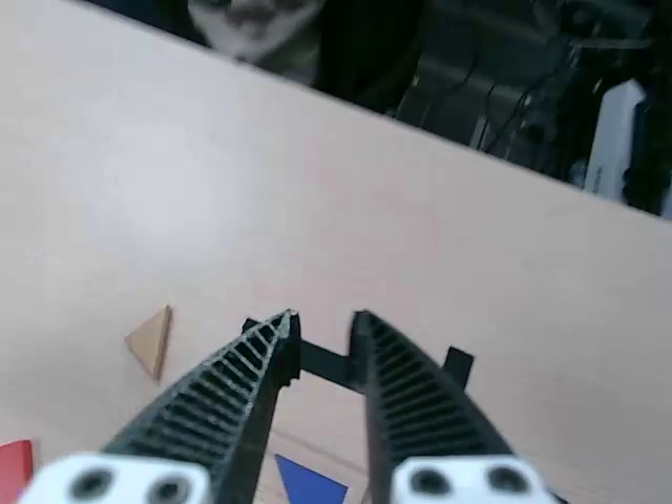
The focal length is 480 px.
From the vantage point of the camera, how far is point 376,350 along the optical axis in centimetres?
10.9

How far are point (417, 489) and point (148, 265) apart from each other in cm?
30.0

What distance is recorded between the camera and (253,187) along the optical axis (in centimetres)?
36.2

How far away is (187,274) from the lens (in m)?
0.335

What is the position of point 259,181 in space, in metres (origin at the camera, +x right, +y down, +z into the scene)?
(-0.053, -0.049, 0.364)

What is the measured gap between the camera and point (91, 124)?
0.378m

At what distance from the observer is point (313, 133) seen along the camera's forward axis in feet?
1.246

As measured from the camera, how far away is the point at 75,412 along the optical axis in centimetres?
29.9

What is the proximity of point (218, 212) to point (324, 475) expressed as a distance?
7.57 inches

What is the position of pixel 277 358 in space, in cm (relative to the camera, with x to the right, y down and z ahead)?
(-1.3, 2.8, 11.5)

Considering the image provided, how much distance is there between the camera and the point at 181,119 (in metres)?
0.383

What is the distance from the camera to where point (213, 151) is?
0.373 m

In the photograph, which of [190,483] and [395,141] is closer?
[190,483]

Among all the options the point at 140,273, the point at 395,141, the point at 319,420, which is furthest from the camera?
the point at 395,141

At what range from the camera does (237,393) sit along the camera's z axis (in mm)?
96

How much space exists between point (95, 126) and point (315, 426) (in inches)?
11.13

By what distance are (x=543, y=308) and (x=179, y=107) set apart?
1.037 ft

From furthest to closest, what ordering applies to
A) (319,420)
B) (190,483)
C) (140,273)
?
1. (140,273)
2. (319,420)
3. (190,483)

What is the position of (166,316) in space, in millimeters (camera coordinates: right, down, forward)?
(-110, 48, 321)

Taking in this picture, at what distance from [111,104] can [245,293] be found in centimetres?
19.5

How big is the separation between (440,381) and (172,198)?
0.301m

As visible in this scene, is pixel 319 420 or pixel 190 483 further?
pixel 319 420

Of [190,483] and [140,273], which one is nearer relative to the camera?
[190,483]
